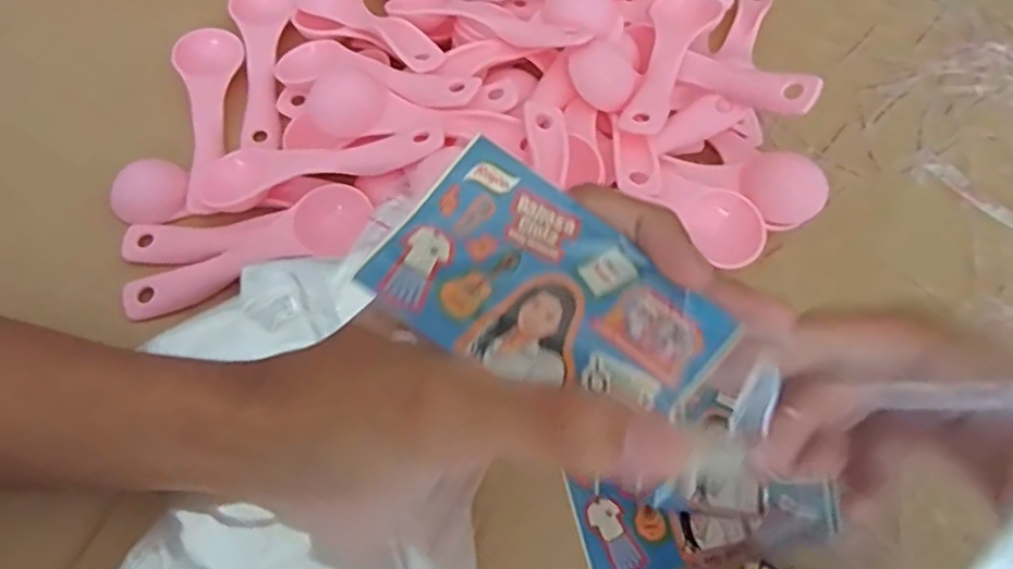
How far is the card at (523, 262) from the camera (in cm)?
19.2
